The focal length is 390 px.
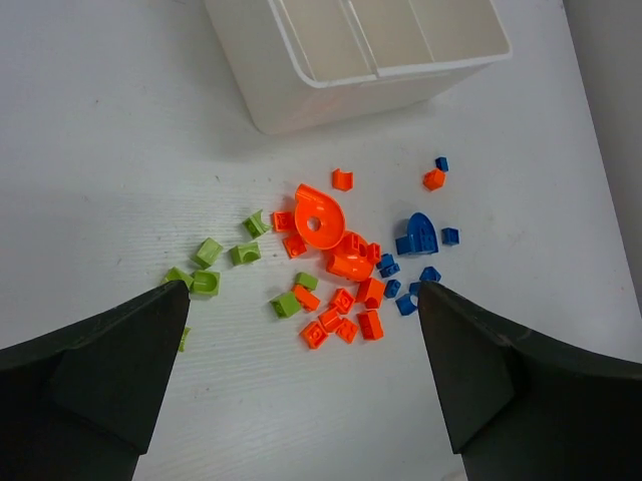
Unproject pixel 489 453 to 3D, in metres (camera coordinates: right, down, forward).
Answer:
(0.040, 0.050, 0.093)

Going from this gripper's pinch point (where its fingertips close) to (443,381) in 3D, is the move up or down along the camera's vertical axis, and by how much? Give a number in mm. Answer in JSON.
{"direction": "down", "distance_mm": 28}

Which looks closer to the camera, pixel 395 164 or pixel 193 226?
pixel 193 226

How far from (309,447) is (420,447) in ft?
0.376

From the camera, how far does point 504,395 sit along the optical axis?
8.5 centimetres

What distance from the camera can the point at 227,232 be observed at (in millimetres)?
294

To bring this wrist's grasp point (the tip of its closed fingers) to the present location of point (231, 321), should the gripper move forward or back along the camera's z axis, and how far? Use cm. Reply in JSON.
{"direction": "forward", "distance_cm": 13.3}

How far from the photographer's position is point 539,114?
583 mm

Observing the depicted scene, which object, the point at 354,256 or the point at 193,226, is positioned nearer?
the point at 193,226

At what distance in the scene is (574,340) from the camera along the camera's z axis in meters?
0.513

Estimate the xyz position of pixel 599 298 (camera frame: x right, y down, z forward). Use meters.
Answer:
(0.408, 0.077, 0.573)

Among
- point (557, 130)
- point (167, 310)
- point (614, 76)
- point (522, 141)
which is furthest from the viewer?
point (614, 76)

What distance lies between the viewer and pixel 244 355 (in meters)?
0.283

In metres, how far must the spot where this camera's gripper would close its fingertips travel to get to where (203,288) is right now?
0.142

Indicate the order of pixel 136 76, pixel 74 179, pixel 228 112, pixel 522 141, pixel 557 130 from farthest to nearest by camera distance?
1. pixel 557 130
2. pixel 522 141
3. pixel 228 112
4. pixel 136 76
5. pixel 74 179

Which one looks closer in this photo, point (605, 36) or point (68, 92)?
point (68, 92)

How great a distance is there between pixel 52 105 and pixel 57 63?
1.20 inches

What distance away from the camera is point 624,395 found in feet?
0.169

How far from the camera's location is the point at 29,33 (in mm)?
250

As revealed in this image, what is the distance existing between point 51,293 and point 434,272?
314mm

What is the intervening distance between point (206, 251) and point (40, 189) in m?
0.104

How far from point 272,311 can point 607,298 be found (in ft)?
1.801

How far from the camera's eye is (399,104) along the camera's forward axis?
40.1 cm

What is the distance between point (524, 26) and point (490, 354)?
2.298ft

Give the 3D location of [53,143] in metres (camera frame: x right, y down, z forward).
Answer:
(-0.170, -0.065, 0.245)

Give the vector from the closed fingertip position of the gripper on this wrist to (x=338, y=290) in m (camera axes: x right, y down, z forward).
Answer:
(0.019, 0.021, 0.180)

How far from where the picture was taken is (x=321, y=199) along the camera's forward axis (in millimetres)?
325
